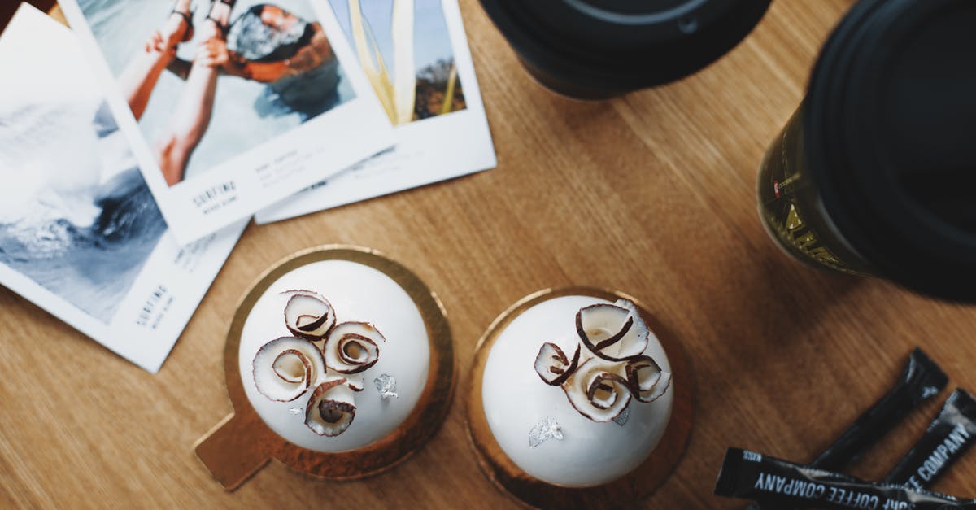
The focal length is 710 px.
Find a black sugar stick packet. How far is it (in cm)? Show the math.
Position in the image: (882, 414)
Edge pixels: (747, 508), (938, 365)
Apparent span = √((938 - 747)² + (508 - 365)²) = 239 px
Physical span ≈ 8.9 cm
Distance from the camera = focal length · physical span / apparent span = 710 · 8.9 / 239 = 26.4 cm
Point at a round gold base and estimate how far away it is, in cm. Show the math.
Position in the image: (374, 458)
Edge pixels: (210, 470), (444, 314)
Apparent span = √((444 - 210)² + (470 - 314)²) = 281 px
Physical span ≈ 10.7 cm
Distance from the camera = focal length · physical span / apparent span = 710 · 10.7 / 281 = 27.0 cm
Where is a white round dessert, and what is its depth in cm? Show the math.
Position in the image: (547, 402)
Edge pixels: (498, 335), (625, 472)
Apparent span = √((625 - 498)² + (472 - 335)²) = 187 px
Physical span ≈ 5.8 cm
Distance from the camera = focal length · physical span / apparent span = 710 · 5.8 / 187 = 22.0 cm
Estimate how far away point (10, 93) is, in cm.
27.0
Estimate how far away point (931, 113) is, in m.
0.181
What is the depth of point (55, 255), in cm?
27.0
